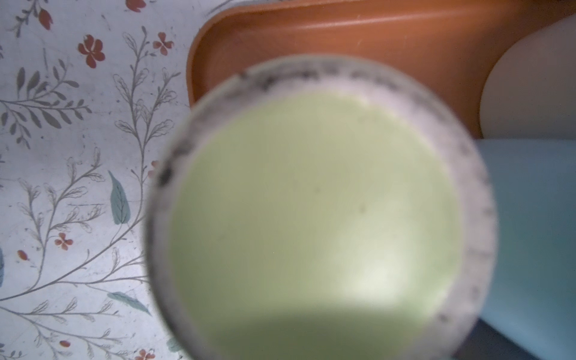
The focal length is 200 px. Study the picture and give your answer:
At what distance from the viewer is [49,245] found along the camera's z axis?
0.146 metres

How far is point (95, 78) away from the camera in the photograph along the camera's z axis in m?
0.129

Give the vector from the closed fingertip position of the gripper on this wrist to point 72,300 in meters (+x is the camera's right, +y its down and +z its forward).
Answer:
(-0.162, 0.034, 0.058)

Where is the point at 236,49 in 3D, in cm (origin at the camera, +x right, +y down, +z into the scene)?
(-3.2, -7.5, 12.3)

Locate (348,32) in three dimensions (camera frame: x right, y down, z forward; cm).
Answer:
(3.6, -8.3, 12.1)

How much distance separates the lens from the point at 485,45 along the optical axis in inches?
4.84

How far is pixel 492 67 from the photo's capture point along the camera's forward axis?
125 millimetres

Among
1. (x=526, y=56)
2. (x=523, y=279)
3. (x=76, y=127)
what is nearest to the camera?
(x=523, y=279)

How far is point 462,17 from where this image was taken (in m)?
0.120

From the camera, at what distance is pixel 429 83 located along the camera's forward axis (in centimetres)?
12.6

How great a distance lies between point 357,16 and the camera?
11.9cm

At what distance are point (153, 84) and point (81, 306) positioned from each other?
0.164m

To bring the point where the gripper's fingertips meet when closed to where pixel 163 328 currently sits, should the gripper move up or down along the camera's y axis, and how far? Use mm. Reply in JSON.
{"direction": "down", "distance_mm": 56}

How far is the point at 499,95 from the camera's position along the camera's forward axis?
0.118 metres

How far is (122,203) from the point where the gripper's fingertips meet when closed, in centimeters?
13.0

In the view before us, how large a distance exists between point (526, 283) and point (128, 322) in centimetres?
22.9

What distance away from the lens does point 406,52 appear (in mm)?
123

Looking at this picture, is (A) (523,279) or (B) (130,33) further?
(B) (130,33)

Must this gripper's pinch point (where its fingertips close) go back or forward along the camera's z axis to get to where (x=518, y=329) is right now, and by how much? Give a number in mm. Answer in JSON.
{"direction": "back", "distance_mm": 27}

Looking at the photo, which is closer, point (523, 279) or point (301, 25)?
point (523, 279)

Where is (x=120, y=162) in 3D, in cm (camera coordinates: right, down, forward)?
(-11.4, -1.1, 13.7)

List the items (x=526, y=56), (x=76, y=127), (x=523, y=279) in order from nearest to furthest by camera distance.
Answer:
(x=523, y=279)
(x=526, y=56)
(x=76, y=127)

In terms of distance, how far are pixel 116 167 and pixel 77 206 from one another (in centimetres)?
4.0

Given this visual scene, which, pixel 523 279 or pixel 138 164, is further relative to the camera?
pixel 138 164

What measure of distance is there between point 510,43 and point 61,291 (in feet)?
1.128

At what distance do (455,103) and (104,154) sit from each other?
0.762 feet

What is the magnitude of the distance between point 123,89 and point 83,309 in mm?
156
